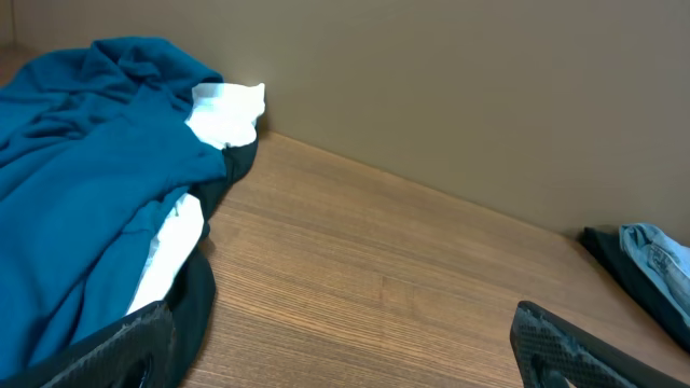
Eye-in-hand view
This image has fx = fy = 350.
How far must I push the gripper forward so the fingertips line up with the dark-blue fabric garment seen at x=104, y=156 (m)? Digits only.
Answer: 0.245
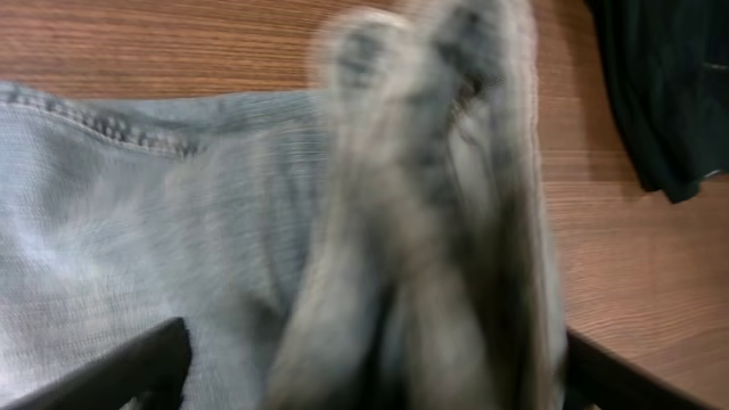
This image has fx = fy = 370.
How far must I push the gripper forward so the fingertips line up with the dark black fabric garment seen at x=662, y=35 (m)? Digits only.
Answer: 0.227
